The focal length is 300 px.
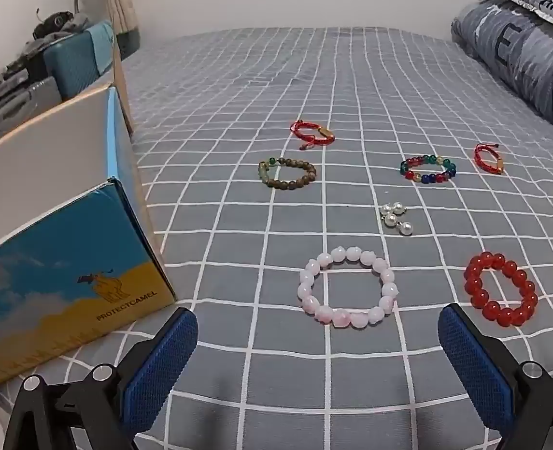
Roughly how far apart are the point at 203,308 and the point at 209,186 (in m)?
0.15

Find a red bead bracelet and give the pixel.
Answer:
[501,295]

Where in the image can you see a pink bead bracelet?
[347,294]

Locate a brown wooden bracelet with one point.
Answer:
(287,172)

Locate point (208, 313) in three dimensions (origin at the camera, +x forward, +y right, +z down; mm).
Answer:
(204, -50, 63)

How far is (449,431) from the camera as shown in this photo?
0.386 ft

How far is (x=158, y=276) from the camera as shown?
19.5 centimetres

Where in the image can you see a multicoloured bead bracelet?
(429, 169)

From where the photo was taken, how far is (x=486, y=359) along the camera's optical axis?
64 millimetres

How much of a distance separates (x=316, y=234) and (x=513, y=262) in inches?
7.23

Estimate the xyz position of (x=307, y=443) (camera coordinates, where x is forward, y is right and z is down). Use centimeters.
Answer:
(13.0, 1.3, 12.0)

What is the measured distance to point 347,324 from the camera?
184 mm

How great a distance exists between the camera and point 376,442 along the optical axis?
0.12 m

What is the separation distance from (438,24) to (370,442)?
1379 mm

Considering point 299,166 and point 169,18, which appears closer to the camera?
point 299,166

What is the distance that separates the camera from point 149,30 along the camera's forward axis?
1.10m

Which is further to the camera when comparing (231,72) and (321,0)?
(321,0)

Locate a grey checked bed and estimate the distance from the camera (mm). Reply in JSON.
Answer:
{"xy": [368, 71], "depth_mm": 704}

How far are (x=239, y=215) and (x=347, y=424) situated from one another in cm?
20.1

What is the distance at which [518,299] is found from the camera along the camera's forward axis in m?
0.18

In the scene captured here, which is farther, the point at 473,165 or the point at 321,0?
the point at 321,0

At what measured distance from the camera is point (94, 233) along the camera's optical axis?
0.488 ft
